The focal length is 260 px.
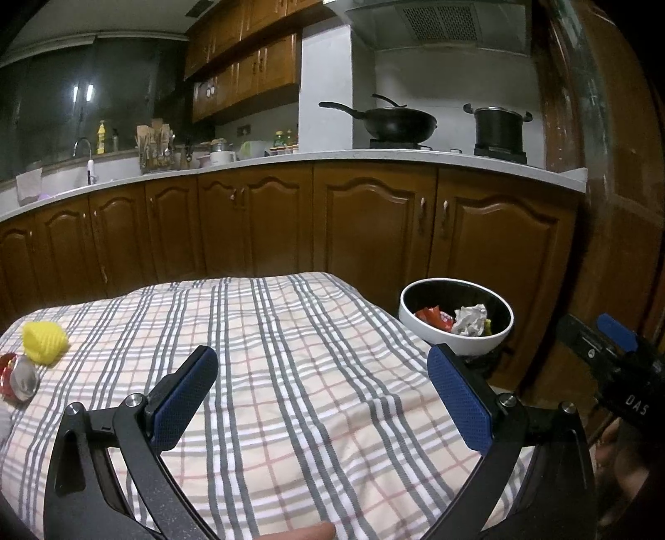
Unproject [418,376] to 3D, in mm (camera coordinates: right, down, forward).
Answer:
(107, 114, 247)

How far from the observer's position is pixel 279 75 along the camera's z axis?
1.137 meters

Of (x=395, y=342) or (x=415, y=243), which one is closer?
(x=395, y=342)

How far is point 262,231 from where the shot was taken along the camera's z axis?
1161 millimetres

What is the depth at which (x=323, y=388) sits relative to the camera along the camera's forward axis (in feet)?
0.827

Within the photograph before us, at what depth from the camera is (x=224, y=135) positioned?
6.481 feet

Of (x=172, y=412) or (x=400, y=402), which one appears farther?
(x=400, y=402)

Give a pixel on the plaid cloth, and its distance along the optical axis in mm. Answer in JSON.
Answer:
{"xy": [291, 352], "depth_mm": 307}

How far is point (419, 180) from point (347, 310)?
19.91 inches

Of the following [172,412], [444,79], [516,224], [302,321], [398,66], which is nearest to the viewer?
[172,412]

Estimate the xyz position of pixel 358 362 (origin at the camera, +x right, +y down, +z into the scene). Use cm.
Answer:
(4.6, 10.9, 29.2)

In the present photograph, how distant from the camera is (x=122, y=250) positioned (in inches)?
43.89

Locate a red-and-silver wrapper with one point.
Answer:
[16, 380]

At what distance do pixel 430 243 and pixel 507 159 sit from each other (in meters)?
0.444

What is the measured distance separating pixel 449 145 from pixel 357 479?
4.397 feet

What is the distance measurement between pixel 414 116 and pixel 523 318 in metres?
0.797

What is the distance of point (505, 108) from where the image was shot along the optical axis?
78.7cm

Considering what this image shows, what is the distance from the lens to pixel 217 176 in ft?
4.152

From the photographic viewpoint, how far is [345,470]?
0.520 ft
